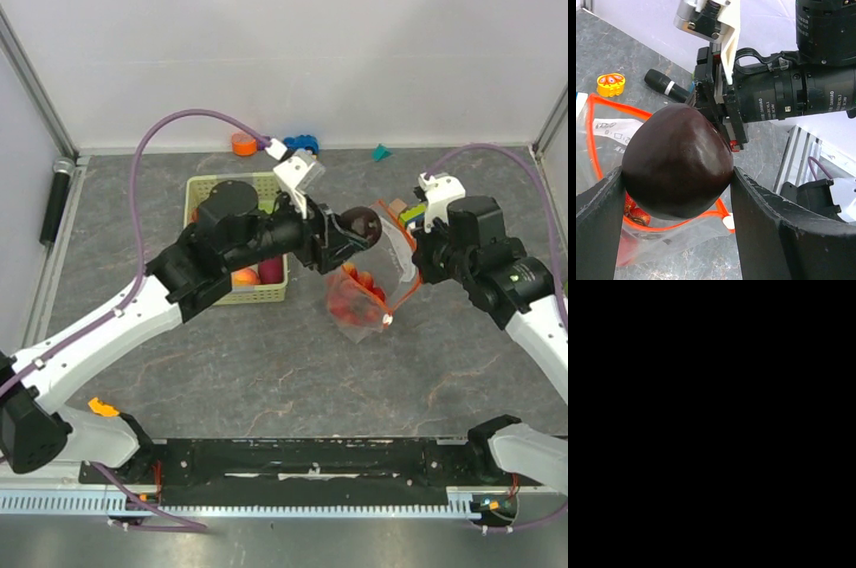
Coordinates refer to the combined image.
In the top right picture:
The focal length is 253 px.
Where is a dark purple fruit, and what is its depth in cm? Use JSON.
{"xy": [677, 161], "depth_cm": 12.0}
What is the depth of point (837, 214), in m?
0.404
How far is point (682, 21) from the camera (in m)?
0.181
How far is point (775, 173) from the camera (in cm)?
61.4
